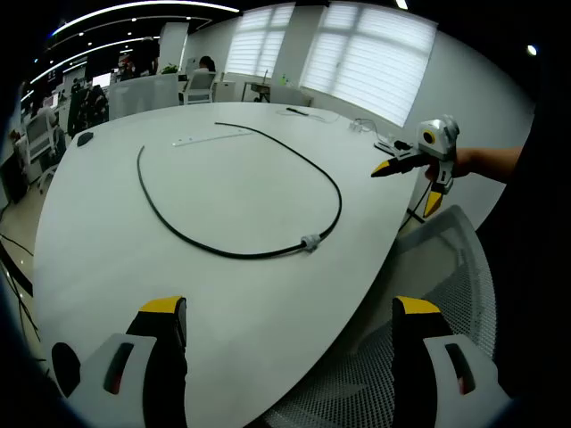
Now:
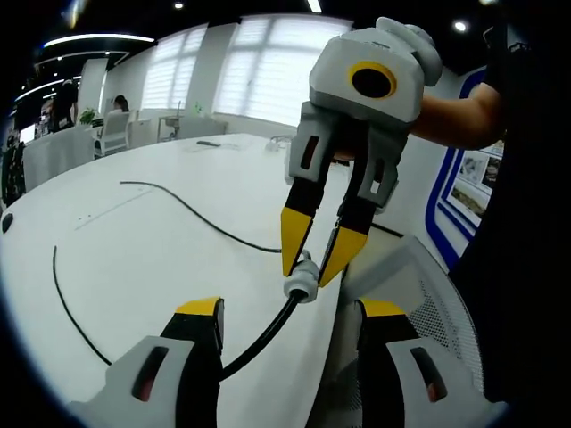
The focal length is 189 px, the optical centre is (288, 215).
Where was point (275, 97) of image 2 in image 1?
[361, 83]
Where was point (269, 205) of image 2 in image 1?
[350, 168]
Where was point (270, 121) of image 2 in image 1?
[355, 105]
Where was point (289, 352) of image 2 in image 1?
[348, 263]
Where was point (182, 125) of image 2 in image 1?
[270, 91]
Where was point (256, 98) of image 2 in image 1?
[343, 80]
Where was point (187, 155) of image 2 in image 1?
[279, 116]
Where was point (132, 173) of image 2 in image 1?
[229, 119]
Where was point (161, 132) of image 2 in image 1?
[245, 95]
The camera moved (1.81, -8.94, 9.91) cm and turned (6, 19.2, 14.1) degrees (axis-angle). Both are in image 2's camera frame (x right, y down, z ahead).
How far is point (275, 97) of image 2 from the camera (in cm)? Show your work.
In image 1: (361, 83)
Lens distortion: too large to triangulate
Estimated depth ~ 222.0 cm
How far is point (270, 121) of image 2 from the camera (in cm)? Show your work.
In image 1: (355, 105)
Lens distortion: too large to triangulate
Estimated depth ~ 236.5 cm
